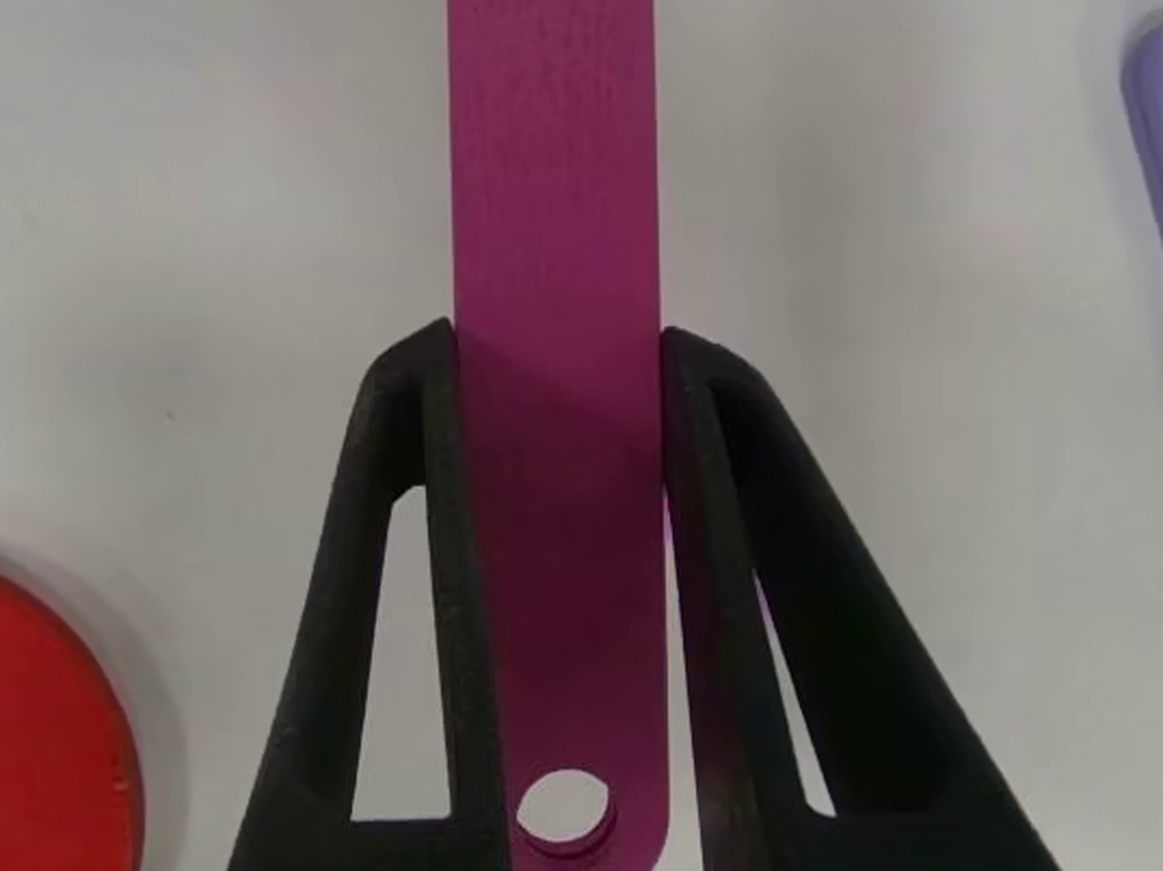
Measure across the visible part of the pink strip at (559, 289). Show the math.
Actual size ≈ 1.8 cm
Edges: (452, 292), (657, 288)
Apparent size = √((657 − 452)² + (292 − 288)²) = 205 px
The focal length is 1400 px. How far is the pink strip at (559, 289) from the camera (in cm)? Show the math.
Depth = focal length × actual size ÷ apparent size = 1400 × 1.8 ÷ 205 = 12.3 cm
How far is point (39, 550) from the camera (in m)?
0.190
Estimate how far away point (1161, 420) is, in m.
0.193
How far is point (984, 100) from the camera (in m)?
0.193
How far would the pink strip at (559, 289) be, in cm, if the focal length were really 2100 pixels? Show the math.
Depth = focal length × actual size ÷ apparent size = 2100 × 1.8 ÷ 205 = 18.4 cm
